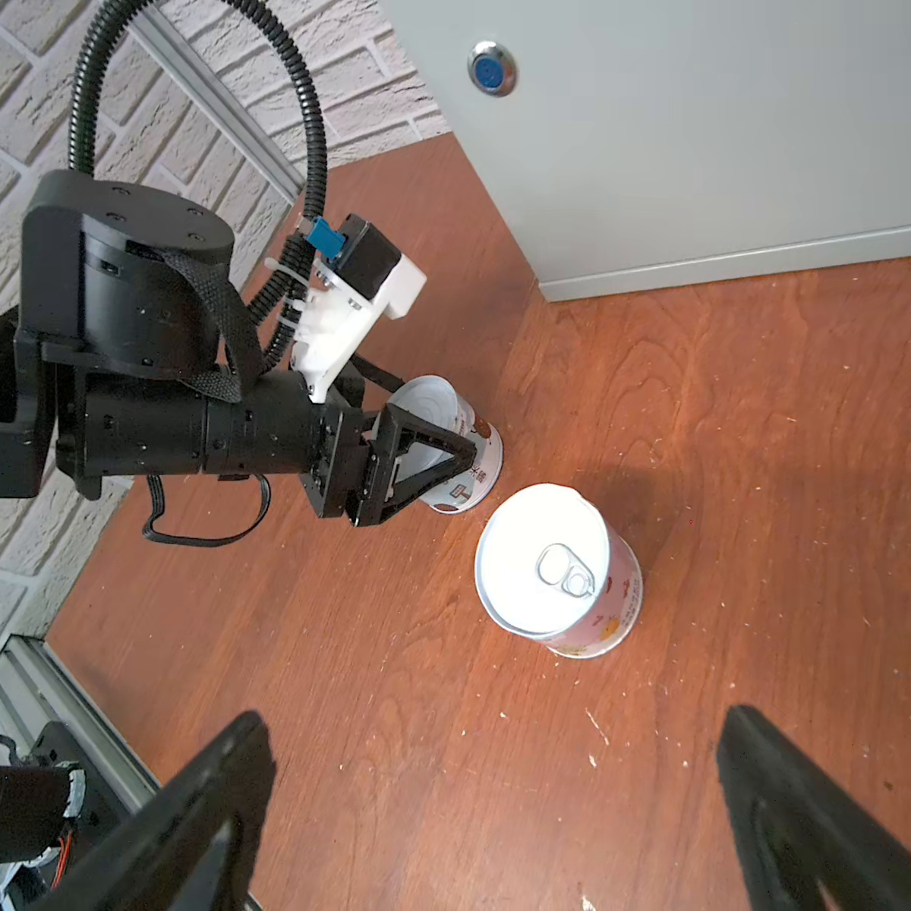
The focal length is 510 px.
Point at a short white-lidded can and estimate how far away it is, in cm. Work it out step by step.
Pixel: (556, 567)
Edges: (498, 509), (614, 645)
Apparent span = √((614 − 498)² + (645 − 509)²) = 179 px
True span ≈ 9.2 cm
Depth = focal length × true span / apparent span = 510 × 9.2 / 179 = 26.2 cm
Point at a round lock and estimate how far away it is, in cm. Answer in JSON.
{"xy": [490, 64], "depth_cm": 26.8}
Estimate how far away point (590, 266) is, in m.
0.378
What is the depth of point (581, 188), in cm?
32.1
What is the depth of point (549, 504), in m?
0.273
